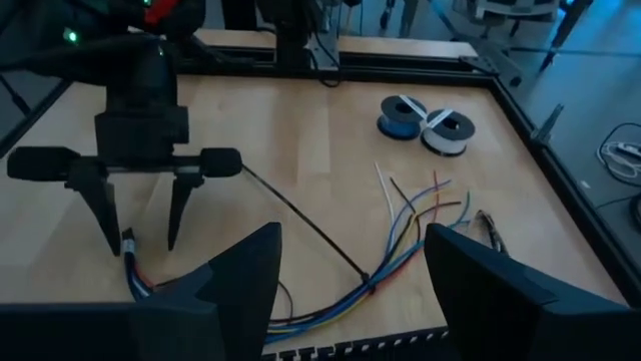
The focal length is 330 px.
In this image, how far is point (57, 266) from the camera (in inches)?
12.36

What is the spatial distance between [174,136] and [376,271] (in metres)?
0.233

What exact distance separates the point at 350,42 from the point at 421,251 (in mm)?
472

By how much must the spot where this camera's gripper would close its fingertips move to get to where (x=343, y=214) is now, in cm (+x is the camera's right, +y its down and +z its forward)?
(1.2, 2.1, 27.4)

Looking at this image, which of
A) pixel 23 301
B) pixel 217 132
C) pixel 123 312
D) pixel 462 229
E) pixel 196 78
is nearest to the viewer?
pixel 123 312

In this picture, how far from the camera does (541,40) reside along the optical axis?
2376 millimetres

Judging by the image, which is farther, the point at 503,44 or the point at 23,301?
the point at 503,44

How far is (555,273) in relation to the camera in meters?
0.349

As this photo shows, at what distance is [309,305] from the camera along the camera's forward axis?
0.307 meters

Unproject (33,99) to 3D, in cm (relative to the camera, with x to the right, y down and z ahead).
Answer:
(-44.1, -12.3, 48.3)

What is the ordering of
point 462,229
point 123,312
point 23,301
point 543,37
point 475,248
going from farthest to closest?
point 543,37, point 462,229, point 23,301, point 475,248, point 123,312

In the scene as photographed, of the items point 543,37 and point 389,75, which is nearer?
point 389,75

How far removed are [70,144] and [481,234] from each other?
0.538 meters

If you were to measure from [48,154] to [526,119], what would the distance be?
0.613m

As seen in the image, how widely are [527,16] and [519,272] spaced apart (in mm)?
2334

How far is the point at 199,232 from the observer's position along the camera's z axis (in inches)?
13.85

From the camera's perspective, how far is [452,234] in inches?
3.64

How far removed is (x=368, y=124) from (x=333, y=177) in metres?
0.128

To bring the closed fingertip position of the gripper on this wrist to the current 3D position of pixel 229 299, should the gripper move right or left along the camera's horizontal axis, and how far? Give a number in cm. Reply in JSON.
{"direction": "left", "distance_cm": 2.9}

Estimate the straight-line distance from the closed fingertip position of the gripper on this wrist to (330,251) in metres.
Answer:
0.246

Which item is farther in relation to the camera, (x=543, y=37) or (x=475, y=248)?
(x=543, y=37)

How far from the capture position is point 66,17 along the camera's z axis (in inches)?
9.57

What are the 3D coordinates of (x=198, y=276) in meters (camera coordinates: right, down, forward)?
(-0.026, 0.020, 0.068)

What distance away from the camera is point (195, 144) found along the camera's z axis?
44.3cm

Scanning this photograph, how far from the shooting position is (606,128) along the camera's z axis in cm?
197.0

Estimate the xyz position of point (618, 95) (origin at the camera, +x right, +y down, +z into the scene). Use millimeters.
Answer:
(2075, -600, 2241)

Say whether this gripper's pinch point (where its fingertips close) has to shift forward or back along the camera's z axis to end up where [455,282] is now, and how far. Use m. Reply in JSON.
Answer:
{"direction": "back", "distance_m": 0.026}
